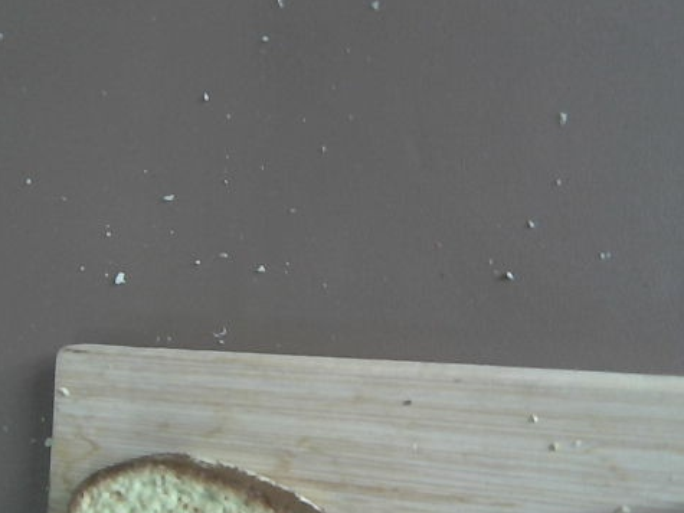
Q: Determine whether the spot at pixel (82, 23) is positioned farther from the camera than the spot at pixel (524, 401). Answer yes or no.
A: Yes
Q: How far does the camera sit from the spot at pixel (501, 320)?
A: Around 8.7 inches
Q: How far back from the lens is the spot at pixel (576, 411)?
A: Around 7.7 inches
